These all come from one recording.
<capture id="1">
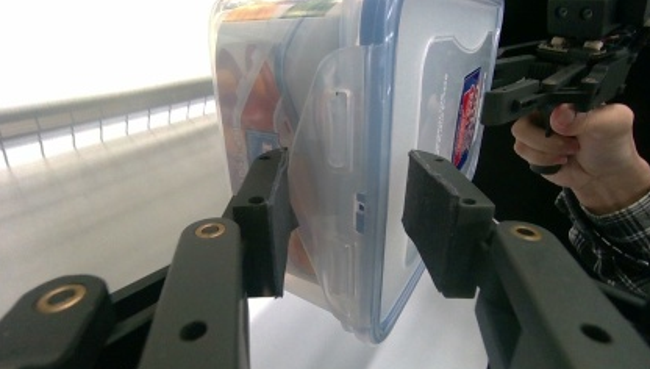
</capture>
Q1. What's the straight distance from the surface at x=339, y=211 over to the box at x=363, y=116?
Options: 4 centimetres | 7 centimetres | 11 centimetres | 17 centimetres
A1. 4 centimetres

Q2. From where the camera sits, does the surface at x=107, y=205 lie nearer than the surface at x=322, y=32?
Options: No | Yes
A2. No

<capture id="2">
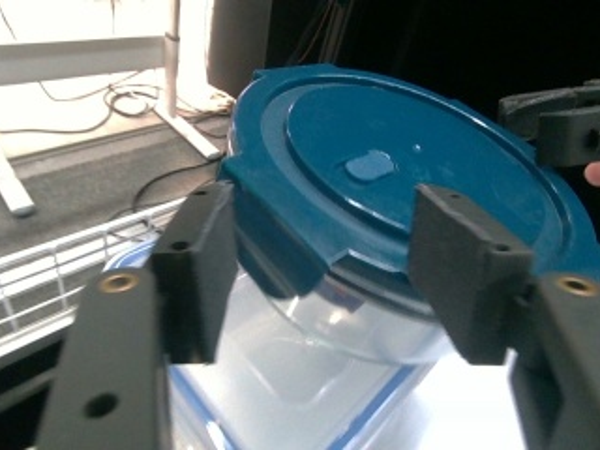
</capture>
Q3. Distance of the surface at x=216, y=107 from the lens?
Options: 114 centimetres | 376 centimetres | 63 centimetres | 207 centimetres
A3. 207 centimetres

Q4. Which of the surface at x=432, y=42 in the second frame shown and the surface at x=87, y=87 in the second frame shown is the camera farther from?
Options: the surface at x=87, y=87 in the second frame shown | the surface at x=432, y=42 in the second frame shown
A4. the surface at x=87, y=87 in the second frame shown

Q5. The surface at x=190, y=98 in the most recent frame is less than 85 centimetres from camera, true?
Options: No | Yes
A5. No

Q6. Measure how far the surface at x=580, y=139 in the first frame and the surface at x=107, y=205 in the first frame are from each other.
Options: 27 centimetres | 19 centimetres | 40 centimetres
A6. 40 centimetres

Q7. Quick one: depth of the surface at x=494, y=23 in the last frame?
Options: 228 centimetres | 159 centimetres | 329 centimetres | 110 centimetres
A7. 110 centimetres

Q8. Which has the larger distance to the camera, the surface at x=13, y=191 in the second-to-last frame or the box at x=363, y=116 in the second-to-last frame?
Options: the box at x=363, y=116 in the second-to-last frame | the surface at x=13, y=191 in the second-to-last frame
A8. the surface at x=13, y=191 in the second-to-last frame

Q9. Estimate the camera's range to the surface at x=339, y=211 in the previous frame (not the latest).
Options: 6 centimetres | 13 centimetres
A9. 13 centimetres

